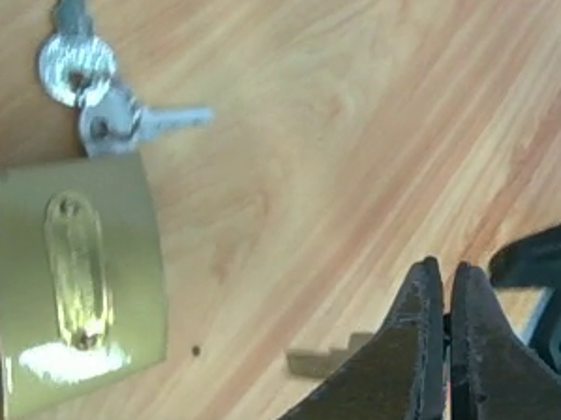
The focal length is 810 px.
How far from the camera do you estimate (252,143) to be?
0.876 ft

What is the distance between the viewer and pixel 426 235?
1.113 feet

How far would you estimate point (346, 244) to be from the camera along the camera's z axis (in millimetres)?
301

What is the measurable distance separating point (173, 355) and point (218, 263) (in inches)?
1.19

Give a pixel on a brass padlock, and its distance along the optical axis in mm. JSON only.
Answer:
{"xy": [62, 285], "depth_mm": 204}

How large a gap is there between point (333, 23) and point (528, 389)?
0.741 feet

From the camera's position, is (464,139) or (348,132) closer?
(348,132)

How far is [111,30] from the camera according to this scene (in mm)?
229

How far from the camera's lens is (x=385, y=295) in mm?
320

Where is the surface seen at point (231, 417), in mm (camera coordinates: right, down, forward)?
(-14, 65, 264)

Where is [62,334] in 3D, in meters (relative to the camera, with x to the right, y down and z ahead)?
(-0.049, 0.029, 0.205)

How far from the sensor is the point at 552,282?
0.504 ft

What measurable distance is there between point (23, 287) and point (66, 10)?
7.1 cm

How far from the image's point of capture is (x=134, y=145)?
0.758 feet

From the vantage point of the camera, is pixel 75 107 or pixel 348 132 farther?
pixel 348 132

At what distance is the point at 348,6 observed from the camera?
299mm

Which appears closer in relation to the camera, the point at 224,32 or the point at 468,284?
the point at 468,284

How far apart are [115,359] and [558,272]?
0.116 metres
